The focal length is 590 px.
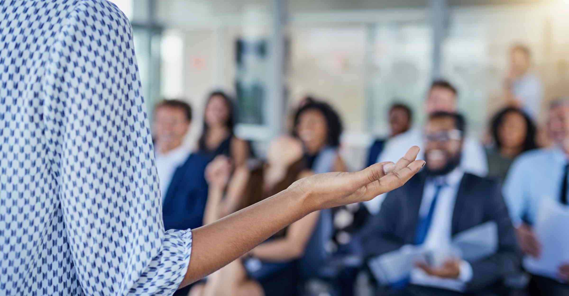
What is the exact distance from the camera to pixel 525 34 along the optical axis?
6.11 m

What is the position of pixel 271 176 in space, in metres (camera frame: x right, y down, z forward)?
(-0.09, 0.19, 3.99)

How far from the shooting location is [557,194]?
3641mm

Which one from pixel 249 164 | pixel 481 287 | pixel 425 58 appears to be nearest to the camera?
pixel 481 287

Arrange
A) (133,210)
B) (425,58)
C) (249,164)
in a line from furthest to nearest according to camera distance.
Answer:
(425,58), (249,164), (133,210)

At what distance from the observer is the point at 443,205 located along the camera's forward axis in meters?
3.42

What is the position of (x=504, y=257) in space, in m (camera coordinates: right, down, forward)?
(1.19, 0.59, 3.18)

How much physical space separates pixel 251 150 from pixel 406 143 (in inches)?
94.6

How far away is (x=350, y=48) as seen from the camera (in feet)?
23.3

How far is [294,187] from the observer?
980 millimetres

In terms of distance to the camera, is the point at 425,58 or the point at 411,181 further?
the point at 425,58

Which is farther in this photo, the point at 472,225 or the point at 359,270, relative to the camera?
the point at 359,270

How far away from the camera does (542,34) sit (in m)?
6.05

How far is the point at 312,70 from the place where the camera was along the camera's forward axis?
24.3ft

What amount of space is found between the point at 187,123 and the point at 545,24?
3.90m

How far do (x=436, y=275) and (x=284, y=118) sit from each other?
4636 millimetres

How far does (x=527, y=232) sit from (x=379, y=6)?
3964 millimetres

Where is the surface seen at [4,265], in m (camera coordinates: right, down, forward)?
(-0.40, 0.17, 0.84)

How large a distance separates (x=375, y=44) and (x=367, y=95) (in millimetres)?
613

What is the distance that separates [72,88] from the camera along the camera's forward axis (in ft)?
2.73

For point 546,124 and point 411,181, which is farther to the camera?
point 546,124

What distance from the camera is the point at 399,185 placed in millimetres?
930

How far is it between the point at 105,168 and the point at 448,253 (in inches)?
107
